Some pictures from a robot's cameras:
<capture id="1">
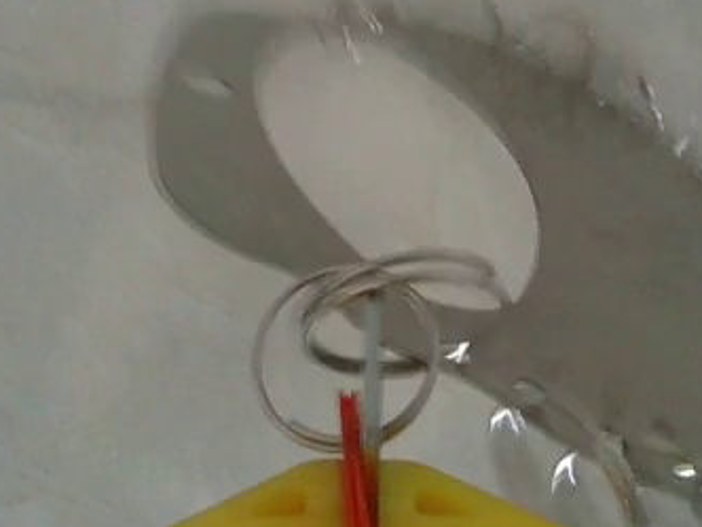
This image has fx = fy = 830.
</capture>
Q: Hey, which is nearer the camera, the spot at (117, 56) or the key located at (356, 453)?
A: The key located at (356, 453)
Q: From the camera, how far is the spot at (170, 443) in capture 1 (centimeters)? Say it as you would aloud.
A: Twenty-eight centimetres
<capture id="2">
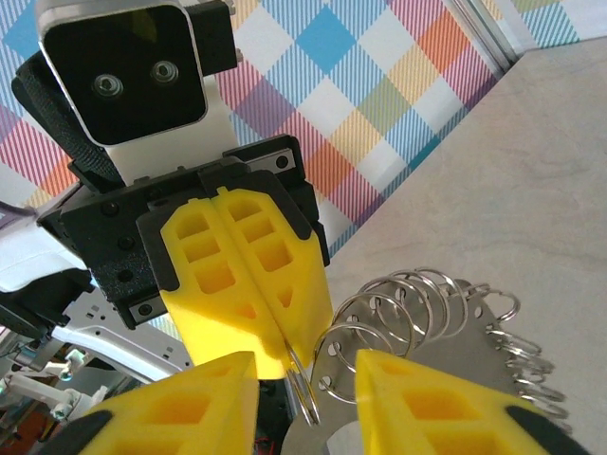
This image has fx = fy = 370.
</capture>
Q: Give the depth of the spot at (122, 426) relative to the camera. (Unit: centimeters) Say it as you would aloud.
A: Six centimetres
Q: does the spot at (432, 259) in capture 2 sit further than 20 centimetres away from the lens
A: Yes
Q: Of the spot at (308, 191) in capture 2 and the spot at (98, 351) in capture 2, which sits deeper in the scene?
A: The spot at (98, 351) in capture 2
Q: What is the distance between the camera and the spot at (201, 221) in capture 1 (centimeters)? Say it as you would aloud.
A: Twenty-eight centimetres
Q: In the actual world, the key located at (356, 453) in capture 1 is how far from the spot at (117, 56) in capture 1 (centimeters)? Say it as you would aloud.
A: Twenty-four centimetres
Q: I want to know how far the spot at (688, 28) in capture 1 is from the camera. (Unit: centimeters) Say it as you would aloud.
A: Twenty-two centimetres
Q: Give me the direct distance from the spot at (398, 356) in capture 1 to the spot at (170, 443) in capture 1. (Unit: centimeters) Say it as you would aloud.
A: Nine centimetres
